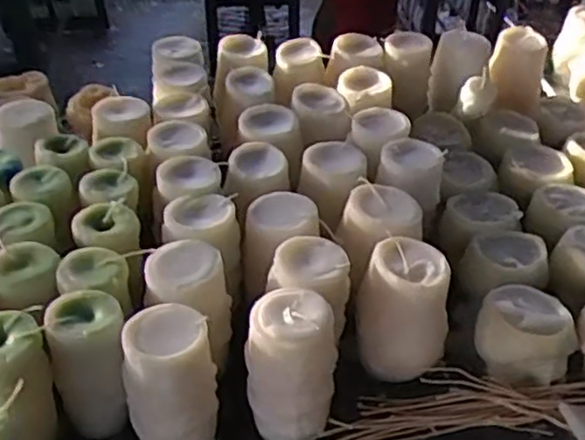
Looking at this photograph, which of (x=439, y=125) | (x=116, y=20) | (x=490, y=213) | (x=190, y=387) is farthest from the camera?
(x=116, y=20)

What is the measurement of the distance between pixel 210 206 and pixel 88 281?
122 millimetres

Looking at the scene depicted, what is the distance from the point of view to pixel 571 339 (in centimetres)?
52.4

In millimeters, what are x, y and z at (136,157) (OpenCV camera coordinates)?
(-144, -57, 634)

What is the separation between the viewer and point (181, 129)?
0.669 metres

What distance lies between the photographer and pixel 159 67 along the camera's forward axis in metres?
0.754

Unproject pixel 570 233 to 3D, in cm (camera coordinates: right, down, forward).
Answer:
(25.7, 1.3, 62.5)

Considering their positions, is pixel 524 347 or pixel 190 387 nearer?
pixel 190 387

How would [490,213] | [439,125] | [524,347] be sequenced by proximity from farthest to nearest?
[439,125]
[490,213]
[524,347]

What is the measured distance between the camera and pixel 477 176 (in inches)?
27.34

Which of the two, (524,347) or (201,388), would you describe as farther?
(524,347)

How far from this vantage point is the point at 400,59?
0.818 m

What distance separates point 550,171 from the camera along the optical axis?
2.307ft

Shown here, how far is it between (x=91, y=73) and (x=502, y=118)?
1.992 metres

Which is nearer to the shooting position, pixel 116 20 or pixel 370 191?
pixel 370 191

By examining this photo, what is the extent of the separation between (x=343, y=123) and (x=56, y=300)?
0.343 m

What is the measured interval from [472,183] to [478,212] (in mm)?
48

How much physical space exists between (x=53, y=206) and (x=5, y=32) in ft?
6.549

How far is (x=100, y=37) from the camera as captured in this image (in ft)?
8.697

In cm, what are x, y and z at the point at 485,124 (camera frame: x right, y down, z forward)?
(21.8, -10.8, 76.6)

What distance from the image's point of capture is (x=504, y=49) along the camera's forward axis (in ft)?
2.769

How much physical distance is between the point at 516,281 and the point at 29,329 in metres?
0.384

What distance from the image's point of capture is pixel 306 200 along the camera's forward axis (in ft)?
1.999
